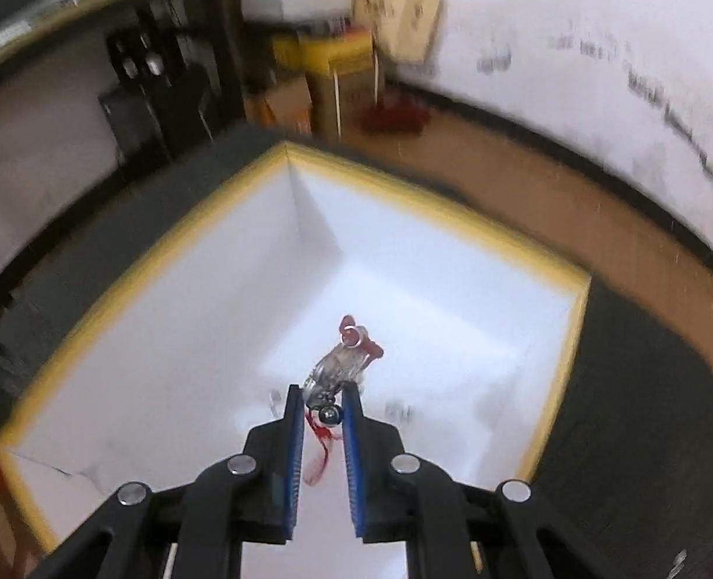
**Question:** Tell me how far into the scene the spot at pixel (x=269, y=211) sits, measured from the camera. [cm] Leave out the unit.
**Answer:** 26.8

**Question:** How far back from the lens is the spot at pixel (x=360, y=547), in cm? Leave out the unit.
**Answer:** 19.4

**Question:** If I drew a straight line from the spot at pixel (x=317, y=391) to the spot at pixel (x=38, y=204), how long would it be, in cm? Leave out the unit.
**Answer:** 130.9

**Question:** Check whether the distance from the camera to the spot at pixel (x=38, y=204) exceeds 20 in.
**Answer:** Yes.

